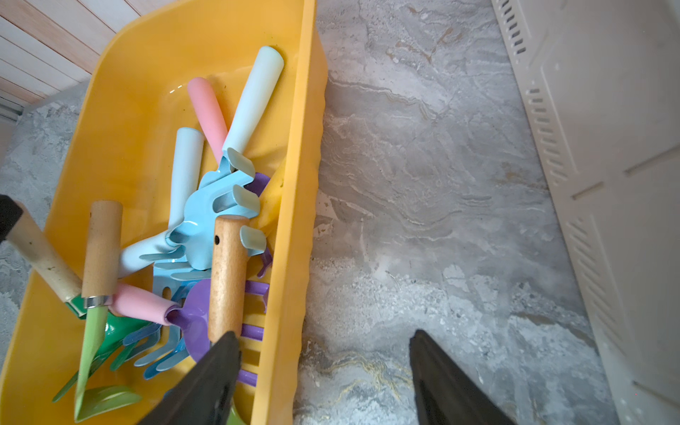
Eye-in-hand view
Q1. Please tell me how long the pink handle at pixel (x=138, y=303) is.
a) 1.8 inches b) 1.1 inches
A1. a) 1.8 inches

Q2. Camera-wise, the wooden handle at pixel (x=230, y=253) or the pink handle at pixel (x=138, y=303), which is closer?
a) the wooden handle b) the pink handle
A2. a) the wooden handle

